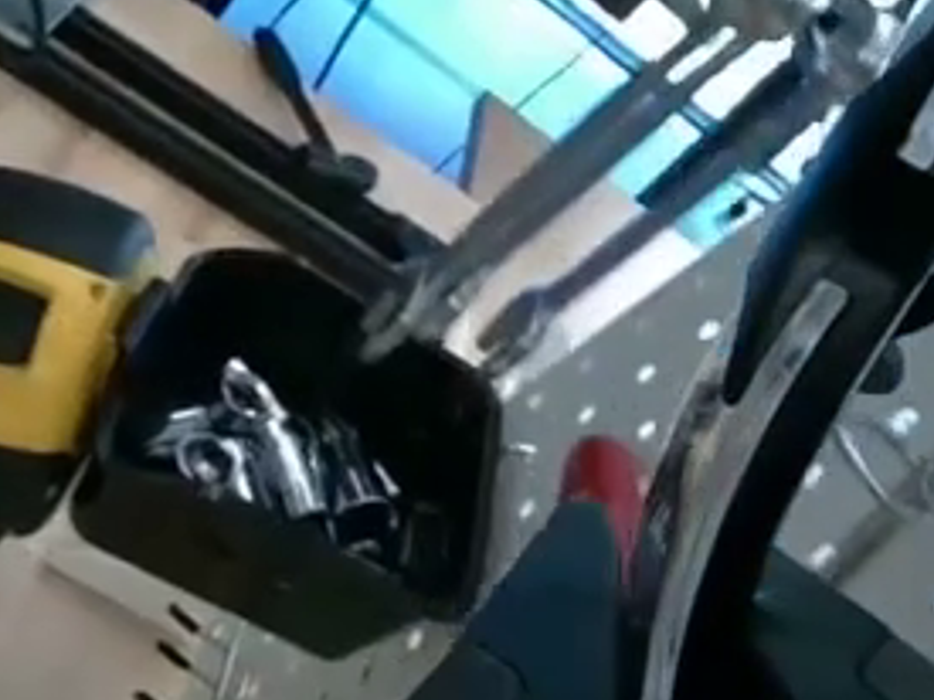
Q1. Distance, the tape measure at pixel <25, 273> to the small black bin at pixel <253, 307>? Roughly is fine. Tell me briefly.
A1. Best guess: 9 cm.

Q2. How wide is the small black bin at pixel <253, 307> where the fingers would close on it? Roughly is fine. Tell me briefly.
A2. The small black bin at pixel <253, 307>: about 12 cm.

Q3. Could you estimate how far the small black bin at pixel <253, 307> is from the camera? Roughly is fine. Tell me briefly.
A3. Its depth is about 35 cm.

